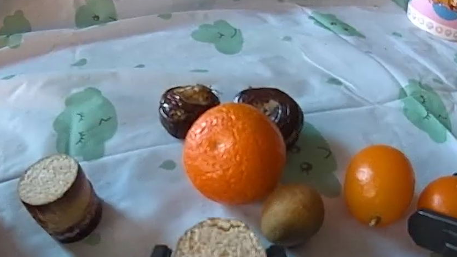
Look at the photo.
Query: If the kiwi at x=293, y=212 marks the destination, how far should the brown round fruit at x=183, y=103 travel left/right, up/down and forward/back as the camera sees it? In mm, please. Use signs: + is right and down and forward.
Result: [+49, +54, -51]
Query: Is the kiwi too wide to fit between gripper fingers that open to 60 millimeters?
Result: No.
